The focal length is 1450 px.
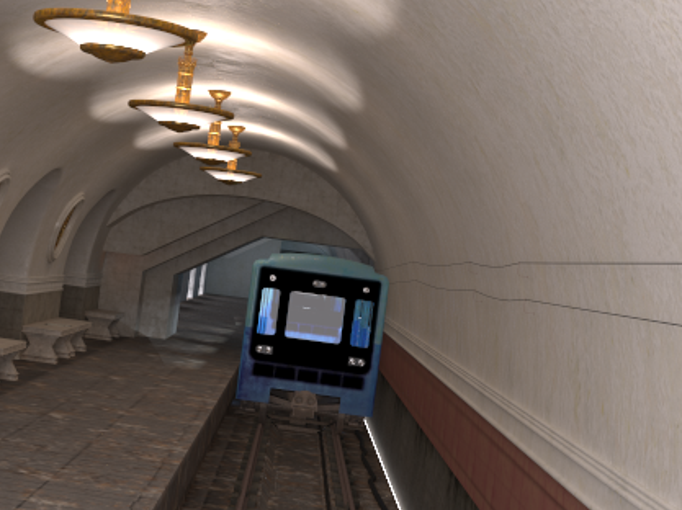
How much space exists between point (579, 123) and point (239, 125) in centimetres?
1678

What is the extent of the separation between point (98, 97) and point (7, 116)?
2.18 metres

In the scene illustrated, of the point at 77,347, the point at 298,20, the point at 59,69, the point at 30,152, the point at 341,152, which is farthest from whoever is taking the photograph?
the point at 77,347

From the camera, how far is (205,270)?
62.6m

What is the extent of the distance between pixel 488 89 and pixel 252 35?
5361mm

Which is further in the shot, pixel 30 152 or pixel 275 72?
pixel 30 152

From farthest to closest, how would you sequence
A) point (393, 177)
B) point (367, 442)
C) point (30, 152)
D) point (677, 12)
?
point (367, 442)
point (30, 152)
point (393, 177)
point (677, 12)

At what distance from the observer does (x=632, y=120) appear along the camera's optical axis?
559 cm

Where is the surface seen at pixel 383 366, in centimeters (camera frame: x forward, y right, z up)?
(2458, 69, -187)

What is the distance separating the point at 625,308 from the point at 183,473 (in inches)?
322

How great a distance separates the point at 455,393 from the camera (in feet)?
44.5

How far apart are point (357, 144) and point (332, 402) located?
7.86 metres

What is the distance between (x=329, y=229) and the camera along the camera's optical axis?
1197 inches

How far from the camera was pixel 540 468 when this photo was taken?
353 inches

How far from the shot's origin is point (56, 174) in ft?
66.7

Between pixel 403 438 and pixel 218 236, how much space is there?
10.4 metres

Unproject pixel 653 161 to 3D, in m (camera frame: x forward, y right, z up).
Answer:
(5.53, 1.14, 0.35)

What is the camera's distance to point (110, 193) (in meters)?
26.3

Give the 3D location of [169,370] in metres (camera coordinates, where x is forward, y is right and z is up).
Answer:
(23.00, -2.73, -1.84)

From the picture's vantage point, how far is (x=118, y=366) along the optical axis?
73.2ft

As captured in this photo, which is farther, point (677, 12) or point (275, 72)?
point (275, 72)

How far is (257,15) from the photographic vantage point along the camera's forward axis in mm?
11812

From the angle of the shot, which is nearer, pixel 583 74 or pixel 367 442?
pixel 583 74
